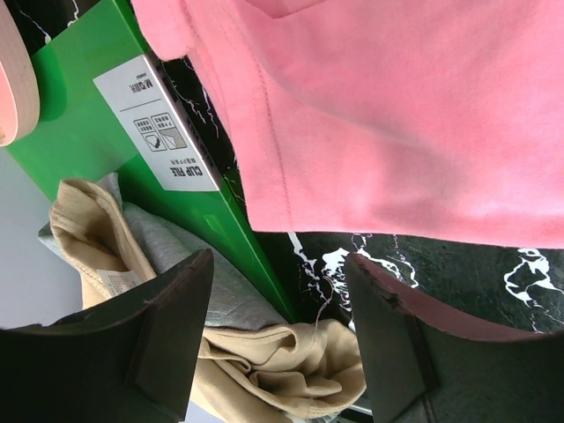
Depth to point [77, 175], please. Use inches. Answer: 10.5 inches
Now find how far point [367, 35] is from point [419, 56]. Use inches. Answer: 0.7 inches
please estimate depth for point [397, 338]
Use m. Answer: 0.086 meters
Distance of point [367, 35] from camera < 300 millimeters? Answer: yes
